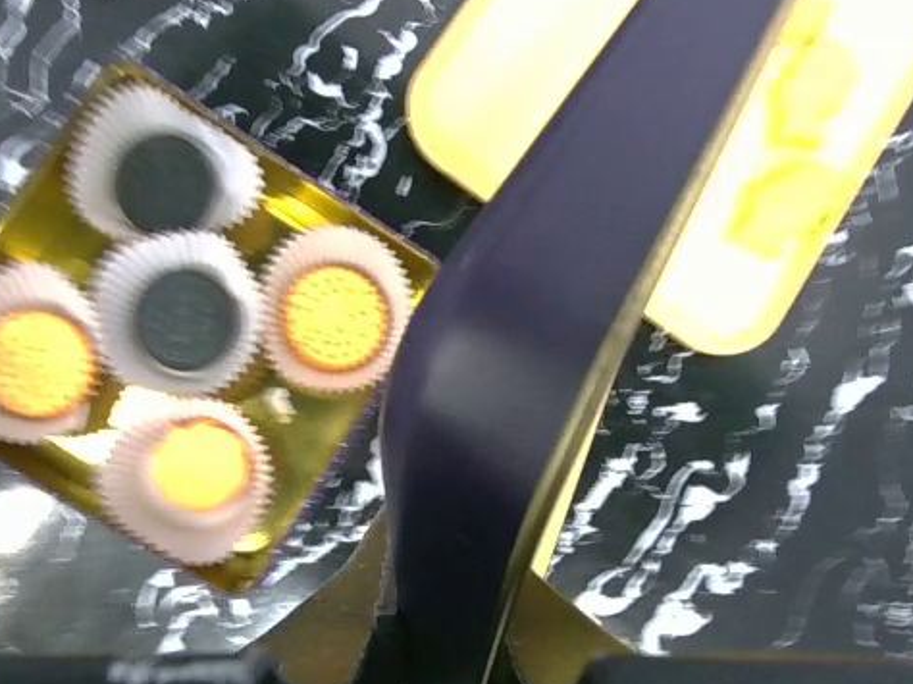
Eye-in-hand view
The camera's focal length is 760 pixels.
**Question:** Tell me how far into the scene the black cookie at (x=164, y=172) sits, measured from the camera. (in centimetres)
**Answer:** 34.6

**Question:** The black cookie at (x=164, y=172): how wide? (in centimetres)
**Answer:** 4.6

